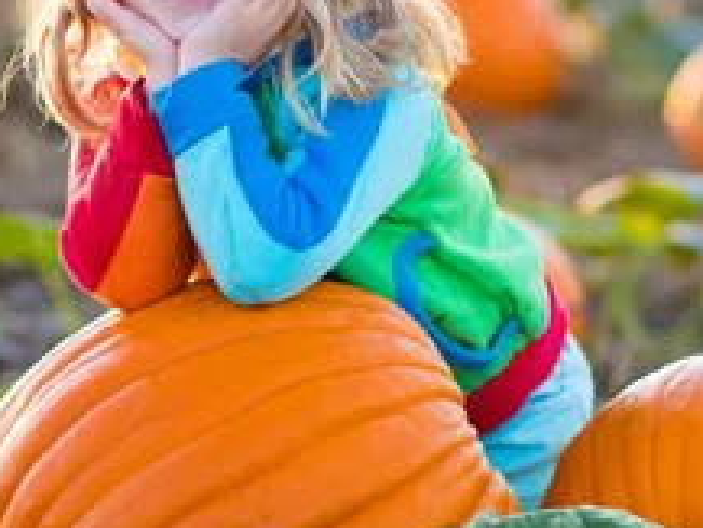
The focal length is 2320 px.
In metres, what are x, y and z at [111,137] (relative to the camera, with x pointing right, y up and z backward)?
(-0.31, 0.16, -2.97)

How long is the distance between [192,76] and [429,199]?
0.40 metres

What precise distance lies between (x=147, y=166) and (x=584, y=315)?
2325 millimetres

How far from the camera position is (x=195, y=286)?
9.98 feet

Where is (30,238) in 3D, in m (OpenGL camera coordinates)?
(-0.55, 0.04, -3.98)

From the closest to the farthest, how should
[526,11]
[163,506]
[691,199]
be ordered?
[163,506] → [691,199] → [526,11]

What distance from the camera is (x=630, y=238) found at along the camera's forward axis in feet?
15.8

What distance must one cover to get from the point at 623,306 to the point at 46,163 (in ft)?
7.96

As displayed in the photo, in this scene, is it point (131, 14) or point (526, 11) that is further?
point (526, 11)

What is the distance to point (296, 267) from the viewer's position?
2888 millimetres

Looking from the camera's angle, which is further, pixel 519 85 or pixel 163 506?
pixel 519 85

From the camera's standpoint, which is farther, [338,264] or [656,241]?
[656,241]

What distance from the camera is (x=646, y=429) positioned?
124 inches

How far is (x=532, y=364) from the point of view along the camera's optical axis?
326 cm

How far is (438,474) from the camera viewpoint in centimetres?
287

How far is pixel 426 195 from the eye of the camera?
3.10 metres

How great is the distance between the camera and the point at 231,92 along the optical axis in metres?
2.90

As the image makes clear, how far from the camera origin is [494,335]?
3215 millimetres

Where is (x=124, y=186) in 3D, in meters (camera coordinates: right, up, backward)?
(-0.29, 0.10, -2.95)

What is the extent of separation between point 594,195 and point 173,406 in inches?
99.0

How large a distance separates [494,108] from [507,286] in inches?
203

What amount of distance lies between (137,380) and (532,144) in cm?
509

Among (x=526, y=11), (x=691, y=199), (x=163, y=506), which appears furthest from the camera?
(x=526, y=11)
